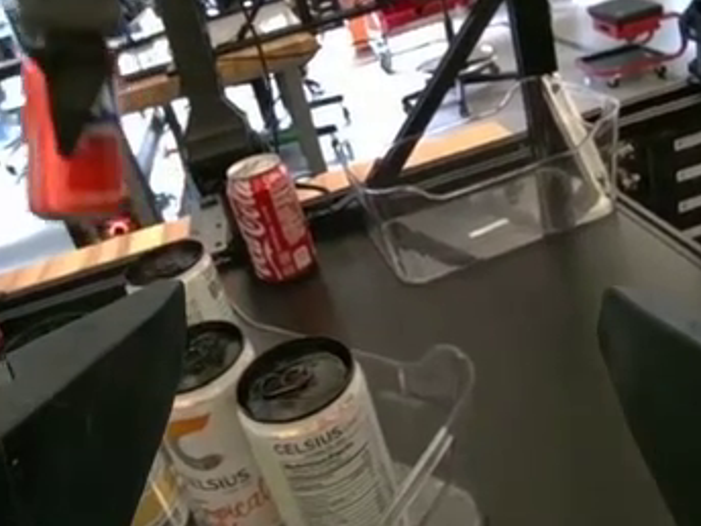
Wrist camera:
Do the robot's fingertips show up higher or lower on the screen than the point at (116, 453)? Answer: higher
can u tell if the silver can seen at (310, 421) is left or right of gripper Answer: left
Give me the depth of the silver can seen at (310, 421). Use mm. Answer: 266 millimeters
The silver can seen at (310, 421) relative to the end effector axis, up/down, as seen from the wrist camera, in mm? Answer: down: 118 millimeters
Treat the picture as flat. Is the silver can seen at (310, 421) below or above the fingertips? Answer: below
